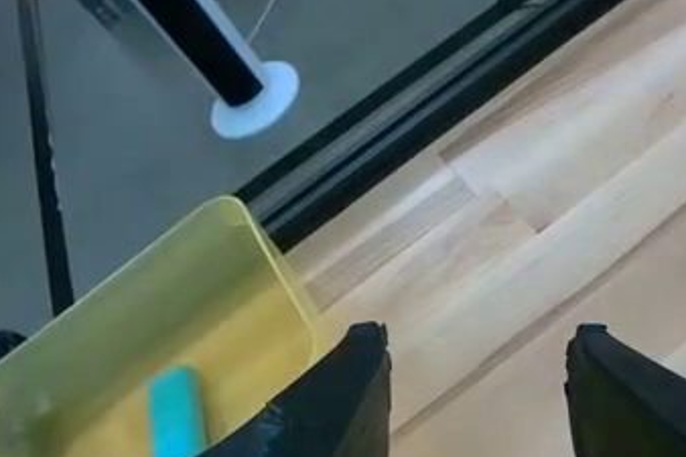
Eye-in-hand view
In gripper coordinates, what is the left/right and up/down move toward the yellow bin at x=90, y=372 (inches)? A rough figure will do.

left by 8, then down by 5

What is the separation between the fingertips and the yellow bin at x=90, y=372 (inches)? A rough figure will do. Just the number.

12

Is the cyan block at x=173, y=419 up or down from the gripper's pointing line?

down

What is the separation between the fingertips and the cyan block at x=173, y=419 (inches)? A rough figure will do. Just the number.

11

